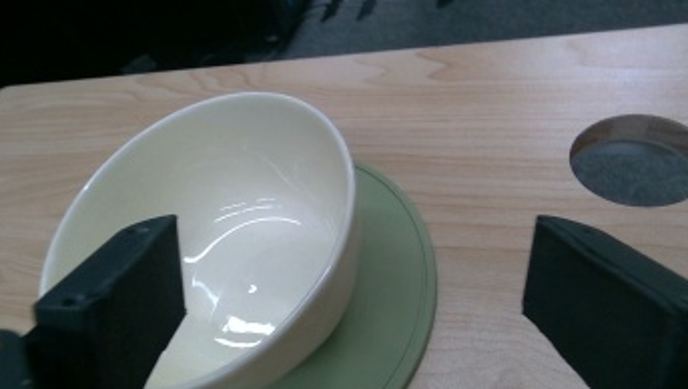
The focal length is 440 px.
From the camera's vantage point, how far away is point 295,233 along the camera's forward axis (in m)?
0.210

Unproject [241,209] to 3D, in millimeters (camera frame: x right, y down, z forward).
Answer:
(-52, 8, 217)

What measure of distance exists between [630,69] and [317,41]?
1263 mm

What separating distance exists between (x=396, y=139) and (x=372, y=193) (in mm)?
39

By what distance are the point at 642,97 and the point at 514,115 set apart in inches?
2.12

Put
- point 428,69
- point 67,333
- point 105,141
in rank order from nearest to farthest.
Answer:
1. point 67,333
2. point 428,69
3. point 105,141

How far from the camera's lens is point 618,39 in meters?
0.232

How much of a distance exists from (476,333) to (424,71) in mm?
156

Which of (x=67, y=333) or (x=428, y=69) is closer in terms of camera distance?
(x=67, y=333)

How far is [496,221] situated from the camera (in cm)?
19.1

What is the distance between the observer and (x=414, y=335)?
168mm

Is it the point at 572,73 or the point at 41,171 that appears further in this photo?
the point at 41,171

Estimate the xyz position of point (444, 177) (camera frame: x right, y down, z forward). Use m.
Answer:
(0.047, -0.008, 0.212)

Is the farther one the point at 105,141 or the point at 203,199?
the point at 105,141

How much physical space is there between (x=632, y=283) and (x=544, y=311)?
26 mm

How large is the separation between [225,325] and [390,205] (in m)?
0.093

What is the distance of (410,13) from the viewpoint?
133.8cm

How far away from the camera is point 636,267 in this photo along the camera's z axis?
7.1cm

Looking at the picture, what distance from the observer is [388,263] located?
0.619ft

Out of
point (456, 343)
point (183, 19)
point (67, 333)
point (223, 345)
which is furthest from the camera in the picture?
point (183, 19)

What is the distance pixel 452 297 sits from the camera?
176 millimetres

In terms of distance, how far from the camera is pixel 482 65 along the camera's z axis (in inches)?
9.80

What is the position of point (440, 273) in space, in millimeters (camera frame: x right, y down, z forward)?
(40, 33, 184)
